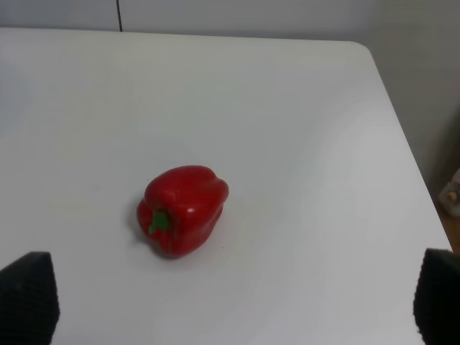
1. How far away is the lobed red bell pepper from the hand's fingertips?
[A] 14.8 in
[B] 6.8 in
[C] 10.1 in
C
